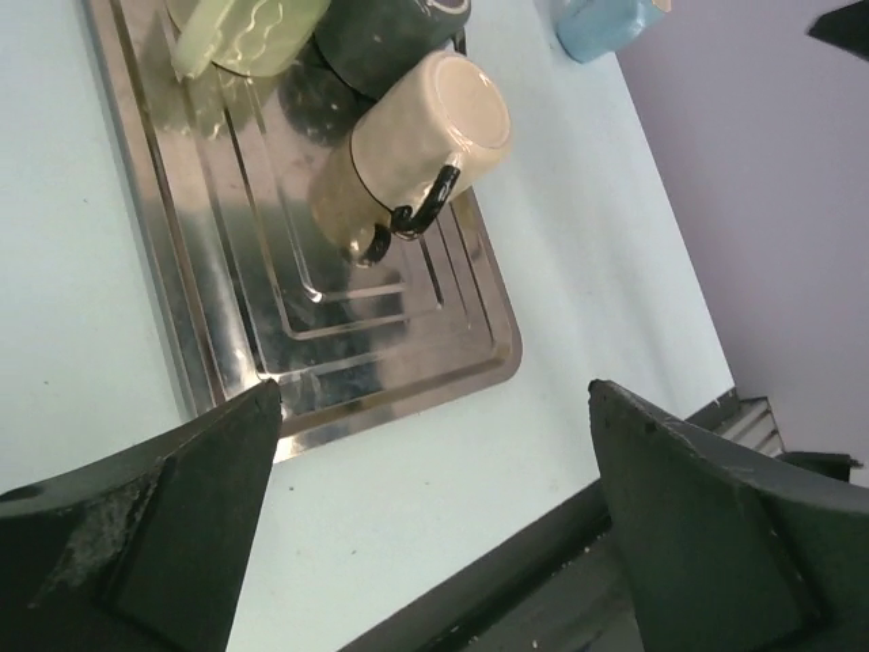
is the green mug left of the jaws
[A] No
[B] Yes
B
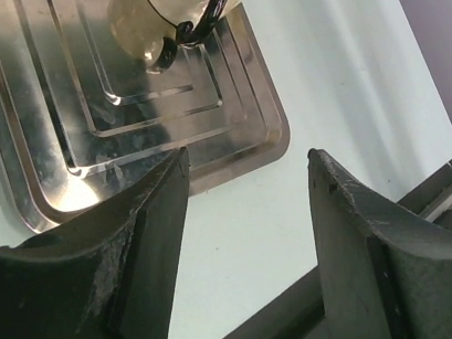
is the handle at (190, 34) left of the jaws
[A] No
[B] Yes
B
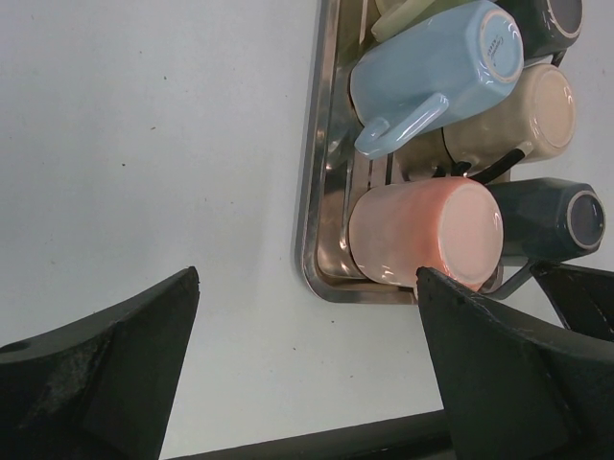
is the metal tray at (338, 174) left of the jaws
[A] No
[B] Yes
A
